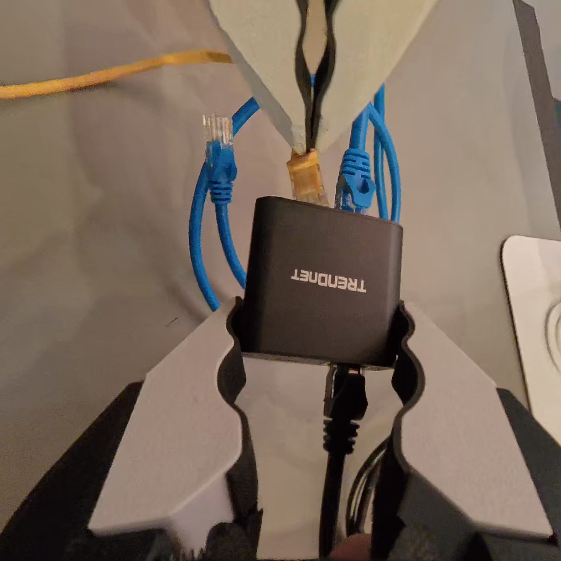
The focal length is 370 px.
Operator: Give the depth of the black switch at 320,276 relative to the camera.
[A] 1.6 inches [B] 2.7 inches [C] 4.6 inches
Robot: [C]
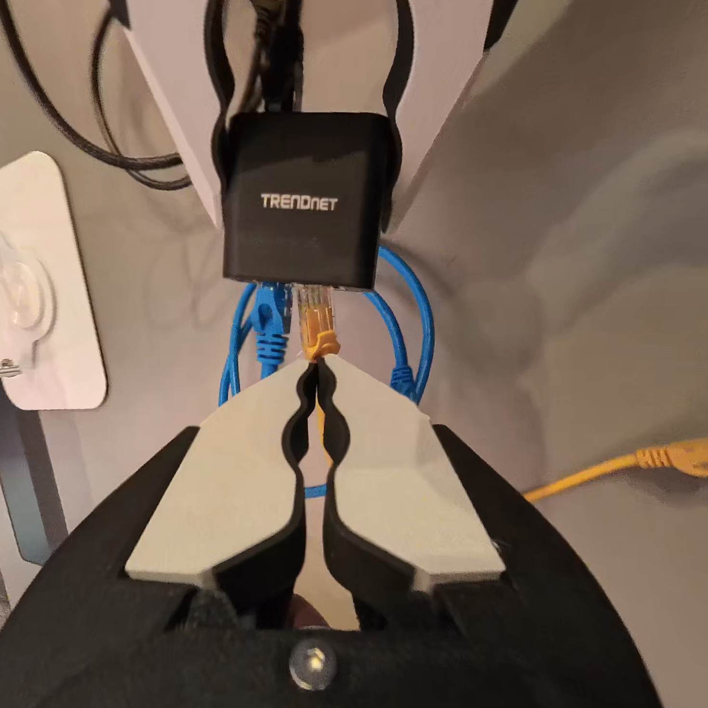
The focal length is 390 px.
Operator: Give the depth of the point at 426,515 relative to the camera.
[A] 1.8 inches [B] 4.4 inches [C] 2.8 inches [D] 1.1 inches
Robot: [C]
